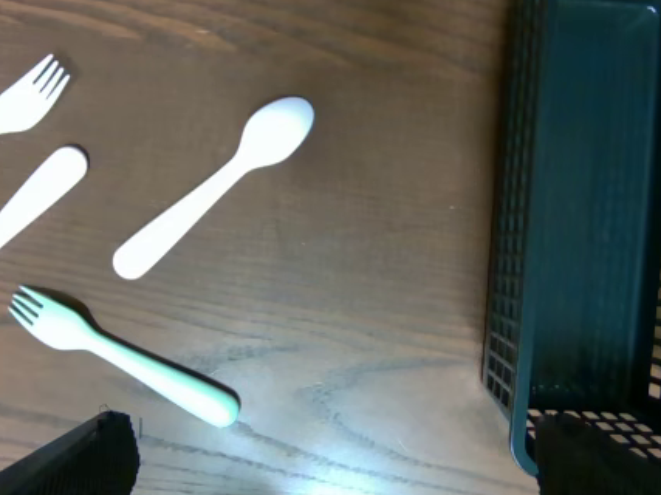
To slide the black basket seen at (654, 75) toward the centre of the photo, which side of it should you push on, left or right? Right
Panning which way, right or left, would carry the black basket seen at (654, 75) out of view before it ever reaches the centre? Left
